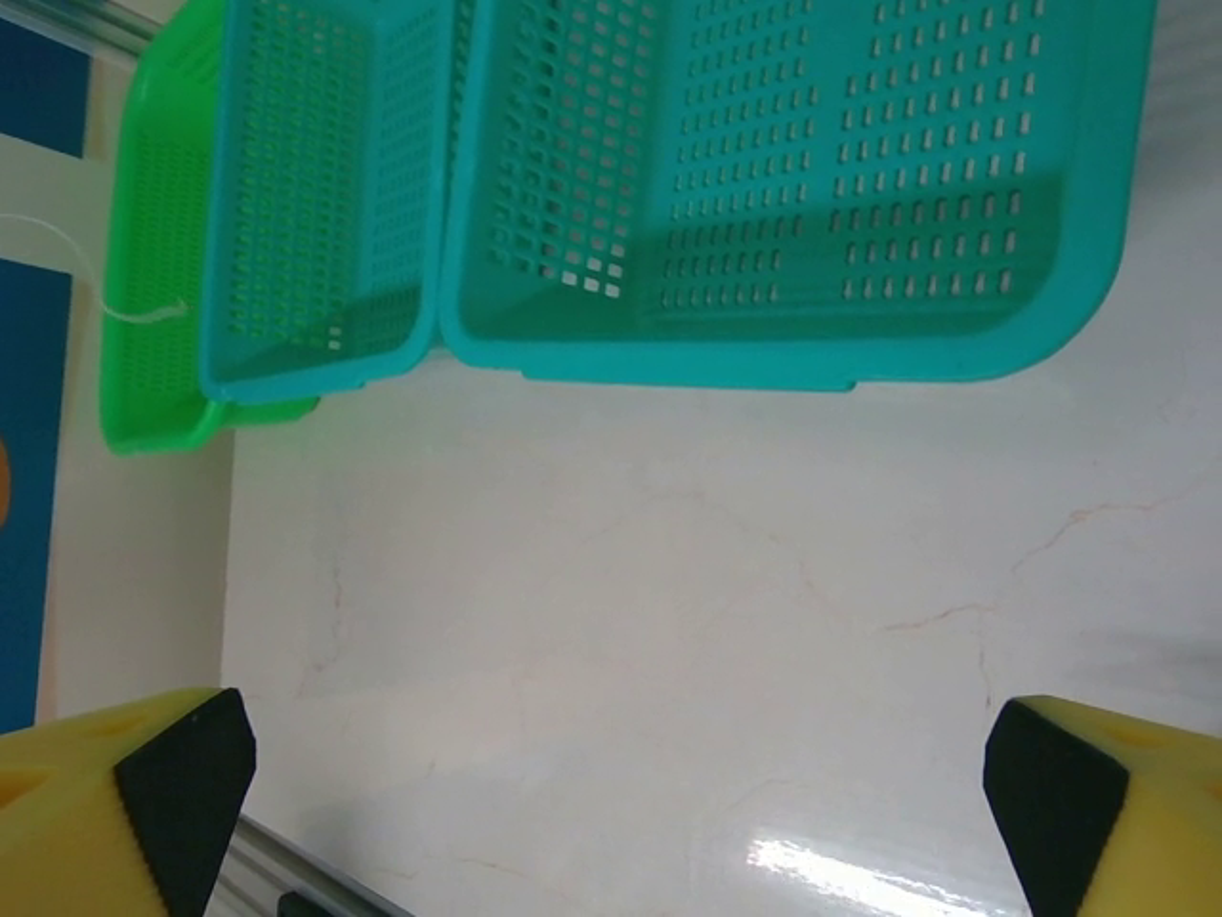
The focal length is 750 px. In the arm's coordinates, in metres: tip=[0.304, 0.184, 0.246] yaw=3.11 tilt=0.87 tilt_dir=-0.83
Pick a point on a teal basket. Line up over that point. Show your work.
Teal basket: at (829, 195)
Going straight down, the gripper lands at: (1024, 611)
Gap right in the picture ≈ -0.068 m
Gap up in the picture ≈ 0.177 m
Picture right, in the arm's axes = (cos(yaw), sin(yaw)) = (cos(3.11), sin(3.11)) = (-1.000, 0.032)
Picture up, in the arm's axes = (-sin(yaw), cos(yaw)) = (-0.032, -1.000)
Move = gap right · picture right + gap up · picture up = -0.068 · (-1.000, 0.032) + 0.177 · (-0.032, -1.000) = (0.062, -0.179) m
Goal = tip + move = (0.304, 0.184) + (0.062, -0.179) = (0.366, 0.005) m
Length of the move = √(0.062² + (-0.179)²) = 0.189 m
Lined up to begin with (within 0.02 m)? 0.189 ≥ 0.02, so no
